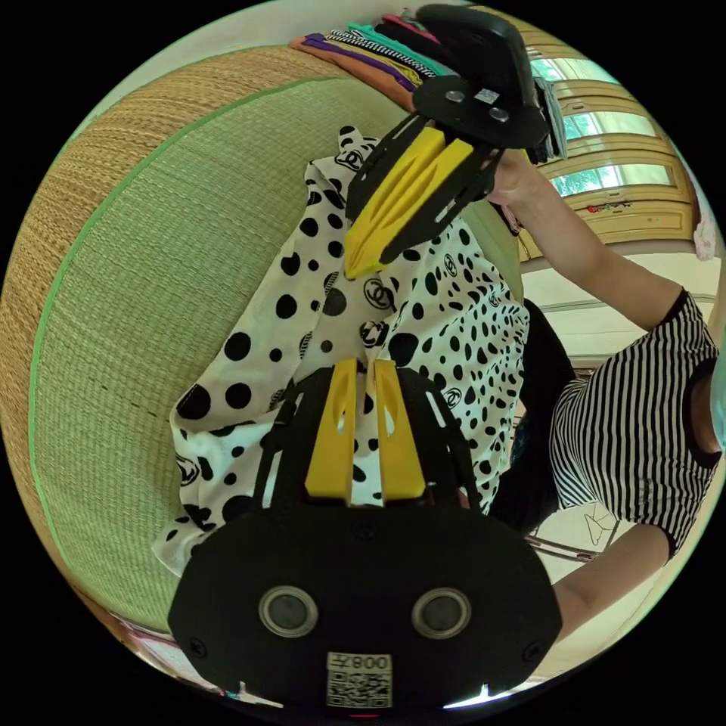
The image puts pixel 370,443 at a depth of 201 mm.
The image puts pixel 255,288 at a depth of 151 mm.
The image puts pixel 538,364 at a depth of 554 mm.
The image puts pixel 211,519 at a depth of 104 mm.
